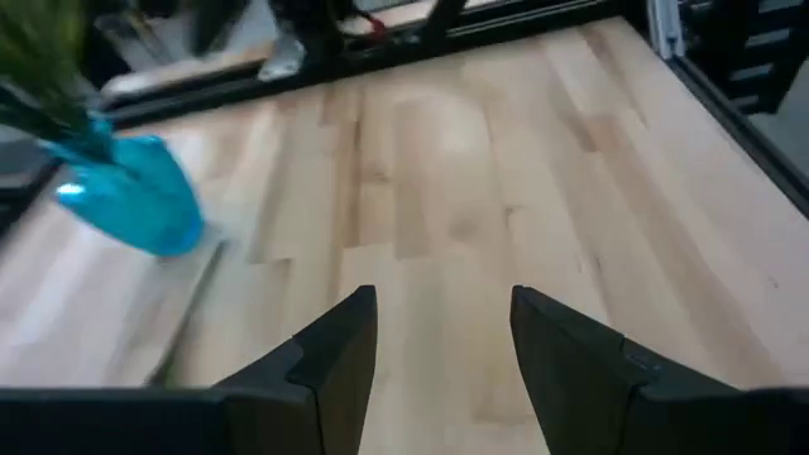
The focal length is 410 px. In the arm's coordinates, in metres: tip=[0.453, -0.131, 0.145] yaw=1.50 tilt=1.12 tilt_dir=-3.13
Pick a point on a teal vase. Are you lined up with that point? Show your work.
Teal vase: pixel (124, 191)
Spot straight below the gripper: below the picture
Offset right in the picture ≈ -0.254 m
Offset up in the picture ≈ 0.185 m
Picture right, in the arm's axes = (cos(yaw), sin(yaw)) = (cos(1.50), sin(1.50)) = (0.071, 0.997)
Picture up, in the arm's axes = (-sin(yaw), cos(yaw)) = (-0.997, 0.071)
Move = offset right × picture right + offset up × picture up = -0.254 × (0.071, 0.997) + 0.185 × (-0.997, 0.071) = (-0.202, -0.240) m
Goal = tip + move = (0.453, -0.131) + (-0.202, -0.240) = (0.251, -0.371) m
Length of the move = √((-0.202)² + (-0.240)²) = 0.314 m
Lined up (within 0.02 m)? 0.314 ≥ 0.02, so no
